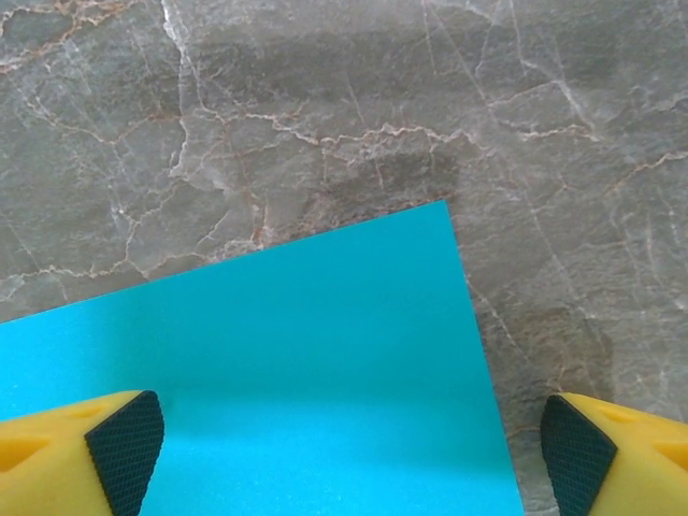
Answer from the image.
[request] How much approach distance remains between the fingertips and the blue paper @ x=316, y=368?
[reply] Roughly 7 mm.
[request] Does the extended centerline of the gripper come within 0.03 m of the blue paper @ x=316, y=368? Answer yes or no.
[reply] yes
